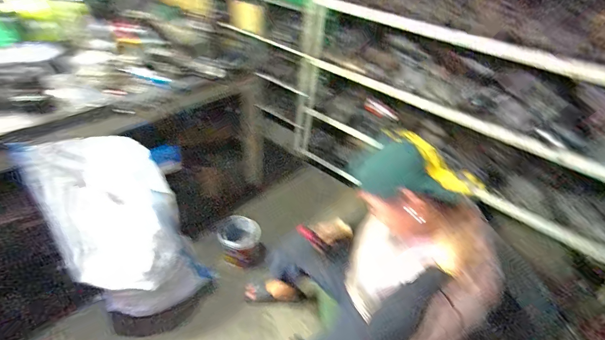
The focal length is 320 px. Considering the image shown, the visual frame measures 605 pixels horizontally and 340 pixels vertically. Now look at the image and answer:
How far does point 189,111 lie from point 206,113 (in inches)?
4.75

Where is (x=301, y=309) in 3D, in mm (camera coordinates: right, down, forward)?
(-6, 614, 1390)

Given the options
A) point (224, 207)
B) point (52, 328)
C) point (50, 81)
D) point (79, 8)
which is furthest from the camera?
point (224, 207)

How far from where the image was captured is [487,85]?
153.5 centimetres

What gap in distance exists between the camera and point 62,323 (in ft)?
4.297

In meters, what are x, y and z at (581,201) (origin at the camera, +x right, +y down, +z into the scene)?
(1.228, 0.139, 1.416)

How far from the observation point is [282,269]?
1464 mm

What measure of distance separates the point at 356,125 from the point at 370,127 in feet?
0.302

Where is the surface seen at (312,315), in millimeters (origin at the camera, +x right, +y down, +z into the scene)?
(43, 629, 1365)

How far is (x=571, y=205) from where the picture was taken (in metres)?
1.438

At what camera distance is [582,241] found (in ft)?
4.613

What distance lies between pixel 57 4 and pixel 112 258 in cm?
116.9

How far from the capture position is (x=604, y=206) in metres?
1.362

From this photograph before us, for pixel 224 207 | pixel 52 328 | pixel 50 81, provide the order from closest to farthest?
1. pixel 50 81
2. pixel 52 328
3. pixel 224 207

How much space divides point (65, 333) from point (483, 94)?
2150mm

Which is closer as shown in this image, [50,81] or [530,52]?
[50,81]

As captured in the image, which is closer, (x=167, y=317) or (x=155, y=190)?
(x=155, y=190)

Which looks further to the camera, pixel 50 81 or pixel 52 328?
pixel 52 328

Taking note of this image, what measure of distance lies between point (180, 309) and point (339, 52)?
1.699 m

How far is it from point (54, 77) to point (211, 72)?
0.593 metres

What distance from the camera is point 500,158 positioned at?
1607 mm

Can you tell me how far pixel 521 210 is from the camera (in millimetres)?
1558

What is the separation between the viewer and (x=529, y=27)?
4.416 ft
